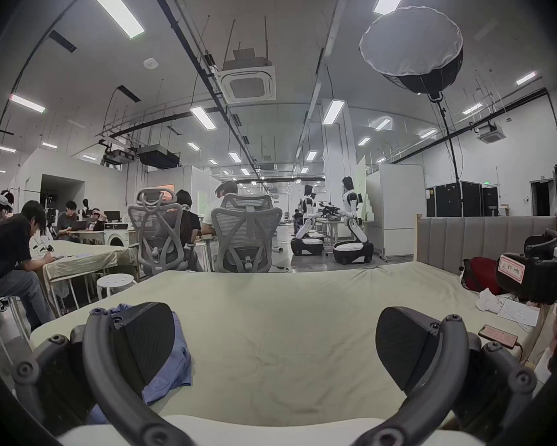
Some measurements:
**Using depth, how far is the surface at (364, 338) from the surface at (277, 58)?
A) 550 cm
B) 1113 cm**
A

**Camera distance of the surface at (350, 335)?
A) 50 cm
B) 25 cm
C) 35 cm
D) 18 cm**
A

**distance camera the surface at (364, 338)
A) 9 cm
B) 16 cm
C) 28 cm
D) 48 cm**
D

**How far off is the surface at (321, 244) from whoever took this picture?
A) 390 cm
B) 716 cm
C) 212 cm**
A

